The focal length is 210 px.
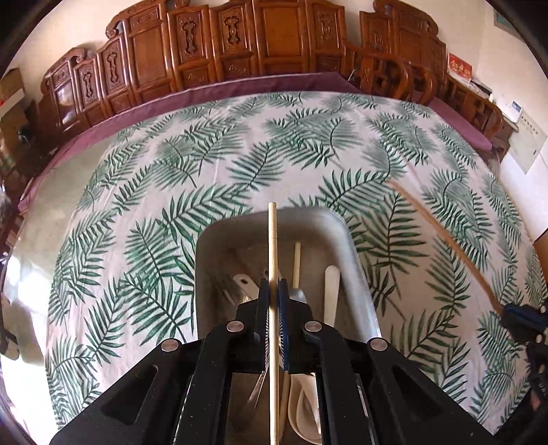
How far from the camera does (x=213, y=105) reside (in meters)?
0.42

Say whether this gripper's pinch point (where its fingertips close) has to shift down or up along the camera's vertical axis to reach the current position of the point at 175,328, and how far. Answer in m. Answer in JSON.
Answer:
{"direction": "down", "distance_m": 0.058}

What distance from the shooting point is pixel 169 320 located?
0.18 meters

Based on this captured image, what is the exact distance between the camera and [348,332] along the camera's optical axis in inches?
6.44

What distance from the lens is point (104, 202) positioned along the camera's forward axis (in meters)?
0.27

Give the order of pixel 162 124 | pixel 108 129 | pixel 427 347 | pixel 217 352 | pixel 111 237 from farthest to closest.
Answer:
pixel 108 129 → pixel 162 124 → pixel 111 237 → pixel 427 347 → pixel 217 352

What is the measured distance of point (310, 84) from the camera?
763 mm

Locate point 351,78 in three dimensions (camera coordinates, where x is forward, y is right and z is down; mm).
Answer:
(784, 384, -763)

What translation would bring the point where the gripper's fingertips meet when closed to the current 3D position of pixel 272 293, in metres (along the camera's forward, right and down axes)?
(-0.012, 0.000, 0.000)

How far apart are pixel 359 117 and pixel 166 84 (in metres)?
1.04

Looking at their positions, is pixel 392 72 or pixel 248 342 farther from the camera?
pixel 392 72

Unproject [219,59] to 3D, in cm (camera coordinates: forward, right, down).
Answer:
(77.3, -27.3, -87.9)

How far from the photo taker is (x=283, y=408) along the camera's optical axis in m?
0.13

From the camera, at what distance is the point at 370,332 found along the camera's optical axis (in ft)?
0.41

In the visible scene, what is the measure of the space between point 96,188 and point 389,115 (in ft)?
2.16

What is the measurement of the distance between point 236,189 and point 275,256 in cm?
15.5

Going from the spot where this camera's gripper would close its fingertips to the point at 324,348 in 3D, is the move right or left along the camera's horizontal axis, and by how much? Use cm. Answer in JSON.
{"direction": "right", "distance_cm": 1.8}

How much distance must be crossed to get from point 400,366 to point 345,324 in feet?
0.41

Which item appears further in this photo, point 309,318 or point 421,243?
point 421,243

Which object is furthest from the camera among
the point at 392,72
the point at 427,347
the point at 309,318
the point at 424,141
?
the point at 392,72

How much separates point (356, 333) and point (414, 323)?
7.1 centimetres

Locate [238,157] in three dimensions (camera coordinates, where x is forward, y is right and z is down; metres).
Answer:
(0.299, -0.052, -0.114)

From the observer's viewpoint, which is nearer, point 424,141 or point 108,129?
point 424,141

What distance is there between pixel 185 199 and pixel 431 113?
0.72 meters

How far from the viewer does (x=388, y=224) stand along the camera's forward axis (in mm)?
227

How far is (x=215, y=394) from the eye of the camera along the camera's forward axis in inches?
1.81

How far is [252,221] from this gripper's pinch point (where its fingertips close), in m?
0.07
